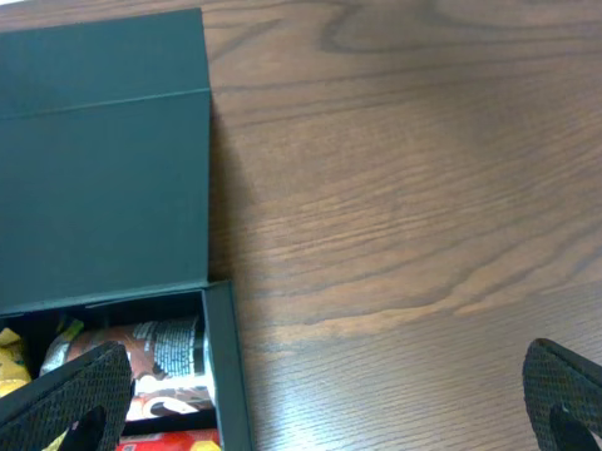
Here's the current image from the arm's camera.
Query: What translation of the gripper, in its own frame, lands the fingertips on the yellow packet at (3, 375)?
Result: 0.219 m left, 0.139 m down, 0.135 m forward
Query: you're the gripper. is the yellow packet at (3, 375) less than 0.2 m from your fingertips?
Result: no
